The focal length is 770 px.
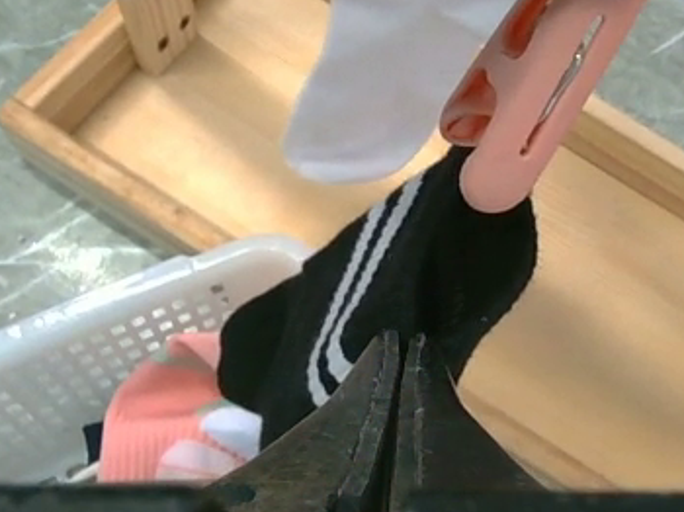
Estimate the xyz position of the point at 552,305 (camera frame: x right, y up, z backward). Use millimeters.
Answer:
(139, -33, -497)

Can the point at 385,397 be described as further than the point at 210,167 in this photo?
No

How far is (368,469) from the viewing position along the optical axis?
84 mm

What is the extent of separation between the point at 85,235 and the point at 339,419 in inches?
17.14

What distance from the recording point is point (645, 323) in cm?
49.5

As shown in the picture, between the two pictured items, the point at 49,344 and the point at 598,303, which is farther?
the point at 598,303

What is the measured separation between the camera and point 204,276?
1.288 ft

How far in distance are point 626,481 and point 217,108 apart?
0.362 m

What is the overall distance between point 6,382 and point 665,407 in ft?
1.246

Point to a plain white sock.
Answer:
[378,69]

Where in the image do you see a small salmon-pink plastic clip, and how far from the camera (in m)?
(524, 88), 0.130 m

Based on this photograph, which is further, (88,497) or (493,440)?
(493,440)

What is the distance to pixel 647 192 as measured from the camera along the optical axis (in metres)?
0.523

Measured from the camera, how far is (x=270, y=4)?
1.870 ft

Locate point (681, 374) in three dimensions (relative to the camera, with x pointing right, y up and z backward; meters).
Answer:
(0.223, -0.078, -0.483)

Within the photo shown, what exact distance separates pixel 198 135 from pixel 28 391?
8.17 inches

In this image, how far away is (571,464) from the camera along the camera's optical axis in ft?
1.366

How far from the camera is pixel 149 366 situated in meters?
0.414

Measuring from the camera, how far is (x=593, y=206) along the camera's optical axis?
1.720 feet
